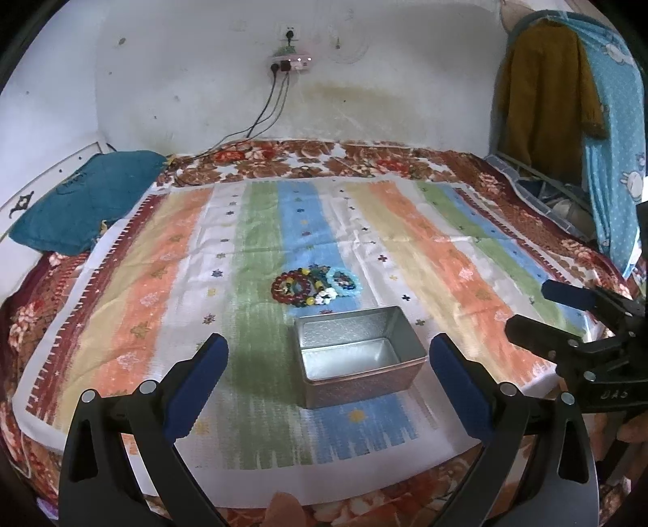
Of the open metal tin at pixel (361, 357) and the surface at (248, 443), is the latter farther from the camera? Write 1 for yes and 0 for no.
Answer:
0
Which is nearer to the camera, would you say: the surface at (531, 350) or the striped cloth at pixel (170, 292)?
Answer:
the surface at (531, 350)
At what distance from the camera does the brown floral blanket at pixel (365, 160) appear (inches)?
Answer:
roughly 38.4 in
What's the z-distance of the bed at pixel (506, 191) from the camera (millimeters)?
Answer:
roughly 979 mm
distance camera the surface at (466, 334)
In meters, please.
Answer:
roughly 0.364 m
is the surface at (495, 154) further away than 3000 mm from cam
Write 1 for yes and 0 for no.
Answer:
0
